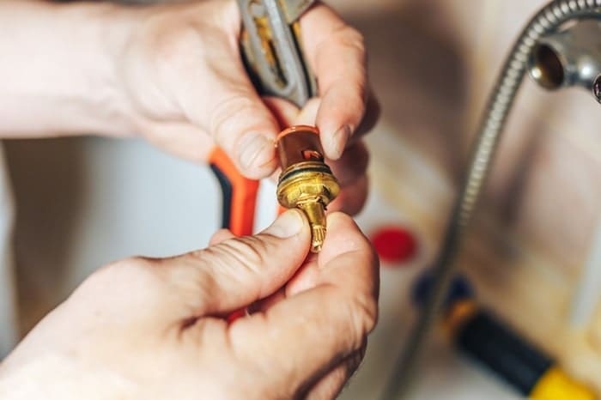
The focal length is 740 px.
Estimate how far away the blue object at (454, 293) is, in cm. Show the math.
Endpoints: (411, 288), (473, 288)
True span ≈ 5.6 cm
Apparent span = 473 − 411 = 62 px
Depth = focal length × true span / apparent span = 740 × 5.6 / 62 = 66.8 cm
